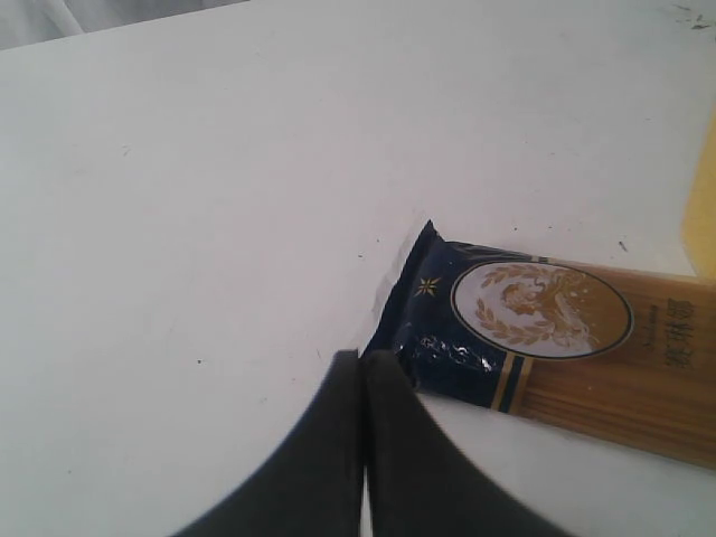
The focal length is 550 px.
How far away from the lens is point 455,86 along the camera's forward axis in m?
0.441

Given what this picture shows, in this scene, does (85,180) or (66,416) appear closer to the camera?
(66,416)

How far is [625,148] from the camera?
1.143 ft

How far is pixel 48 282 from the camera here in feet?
1.174

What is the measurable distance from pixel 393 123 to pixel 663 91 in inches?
7.39

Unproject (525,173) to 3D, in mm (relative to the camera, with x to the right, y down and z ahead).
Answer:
(106, -44, 348)

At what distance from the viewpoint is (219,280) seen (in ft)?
1.085

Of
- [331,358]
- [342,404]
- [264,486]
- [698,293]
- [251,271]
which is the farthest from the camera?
[251,271]

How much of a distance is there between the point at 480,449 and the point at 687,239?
0.158m

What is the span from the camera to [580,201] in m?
0.321

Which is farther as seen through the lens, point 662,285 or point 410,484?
point 662,285

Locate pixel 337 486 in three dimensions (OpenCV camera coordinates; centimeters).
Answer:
(-0.2, 3.0, 6.9)

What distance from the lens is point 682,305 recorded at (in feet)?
0.741

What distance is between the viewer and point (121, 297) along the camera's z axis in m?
0.336

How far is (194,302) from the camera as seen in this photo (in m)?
0.321

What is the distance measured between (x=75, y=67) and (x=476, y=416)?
60.0 cm

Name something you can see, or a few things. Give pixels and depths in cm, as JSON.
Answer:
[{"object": "spaghetti pack", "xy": [582, 358], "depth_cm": 21.9}]

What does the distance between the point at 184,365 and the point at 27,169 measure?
0.954 feet
